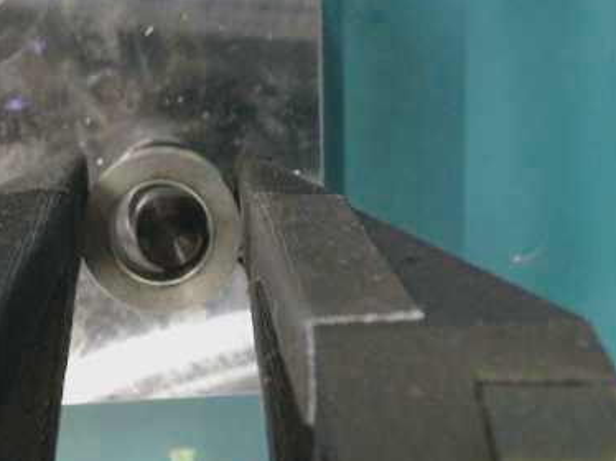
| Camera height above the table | 24 cm |
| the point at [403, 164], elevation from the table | 0 cm |
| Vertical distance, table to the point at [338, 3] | 0 cm |
